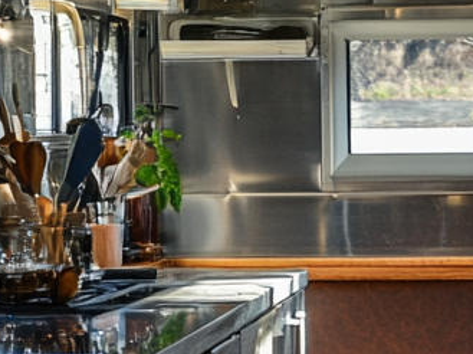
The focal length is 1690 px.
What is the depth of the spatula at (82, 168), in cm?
393.7
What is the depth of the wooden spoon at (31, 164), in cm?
374.8
